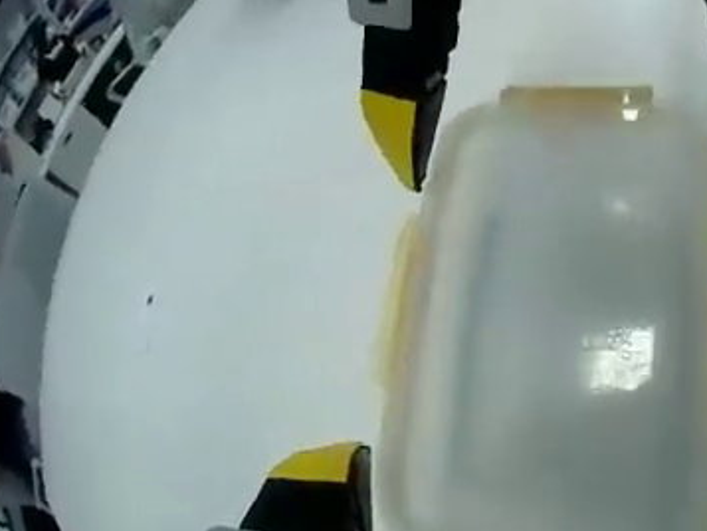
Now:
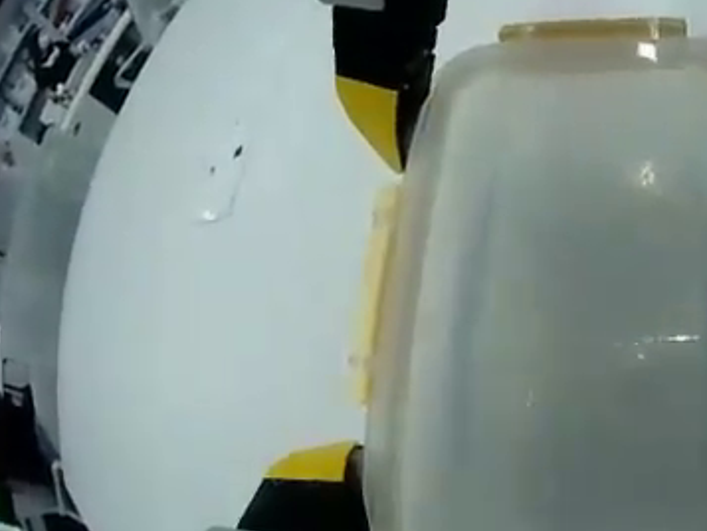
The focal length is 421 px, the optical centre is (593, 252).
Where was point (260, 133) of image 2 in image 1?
[163, 290]
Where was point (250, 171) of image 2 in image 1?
[158, 325]
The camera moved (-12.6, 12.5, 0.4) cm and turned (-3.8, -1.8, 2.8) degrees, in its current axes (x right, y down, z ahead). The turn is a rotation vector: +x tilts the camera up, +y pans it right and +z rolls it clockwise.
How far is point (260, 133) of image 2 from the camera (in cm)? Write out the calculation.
In image 1: (163, 290)
Lens distortion: too large to triangulate
Depth ≈ 23.0 cm
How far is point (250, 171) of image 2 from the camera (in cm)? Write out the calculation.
In image 1: (158, 325)
Lens distortion: too large to triangulate
Depth ≈ 22.0 cm
